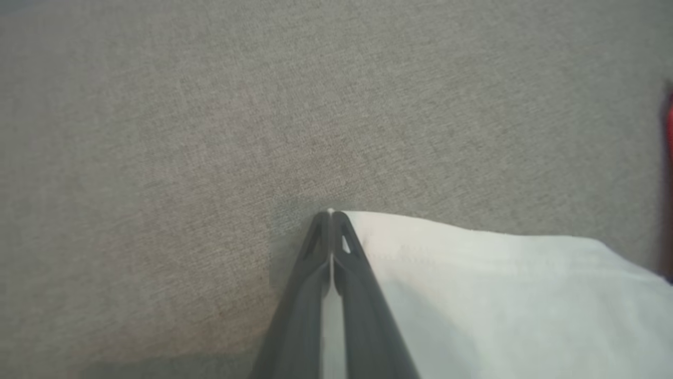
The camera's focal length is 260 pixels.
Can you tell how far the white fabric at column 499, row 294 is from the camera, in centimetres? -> 10.2 centimetres
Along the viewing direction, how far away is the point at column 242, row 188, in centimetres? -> 10.7 centimetres
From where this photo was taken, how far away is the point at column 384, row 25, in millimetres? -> 140 millimetres
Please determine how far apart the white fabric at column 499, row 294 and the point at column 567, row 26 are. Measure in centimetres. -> 18.0 centimetres
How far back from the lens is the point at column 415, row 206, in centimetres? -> 11.4 centimetres
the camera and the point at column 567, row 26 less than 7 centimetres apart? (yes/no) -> no
